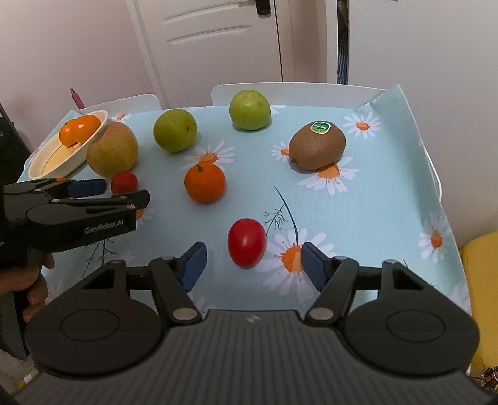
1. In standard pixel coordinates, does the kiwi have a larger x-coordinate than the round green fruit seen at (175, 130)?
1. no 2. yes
2
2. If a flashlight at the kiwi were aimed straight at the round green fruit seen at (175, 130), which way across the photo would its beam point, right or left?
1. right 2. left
2
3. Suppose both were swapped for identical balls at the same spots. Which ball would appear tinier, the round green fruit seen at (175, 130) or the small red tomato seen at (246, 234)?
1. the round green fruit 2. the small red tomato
1
